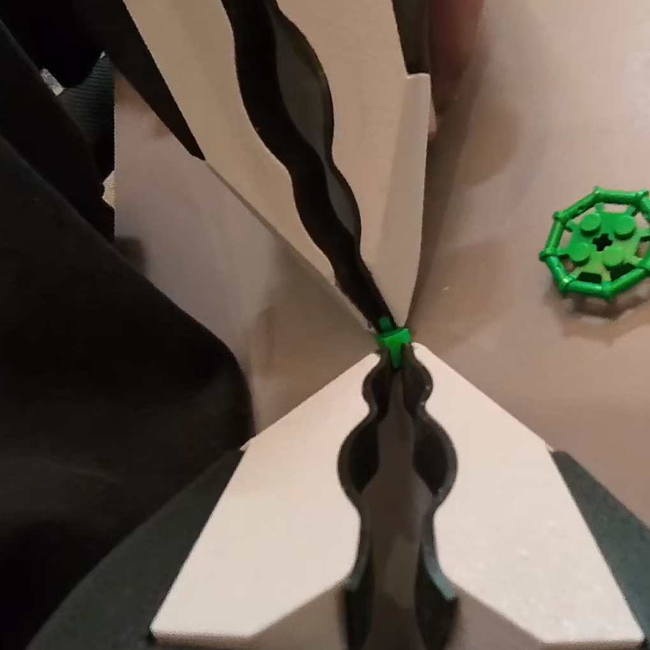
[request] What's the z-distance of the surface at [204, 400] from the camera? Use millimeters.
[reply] 177 mm
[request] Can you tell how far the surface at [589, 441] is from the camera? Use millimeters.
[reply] 115 mm
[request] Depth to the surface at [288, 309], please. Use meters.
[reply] 0.190 m
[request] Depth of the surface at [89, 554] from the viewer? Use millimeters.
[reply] 135 mm
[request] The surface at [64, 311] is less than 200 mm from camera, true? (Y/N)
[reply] Y
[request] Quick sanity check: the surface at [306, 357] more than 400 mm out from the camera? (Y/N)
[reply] N
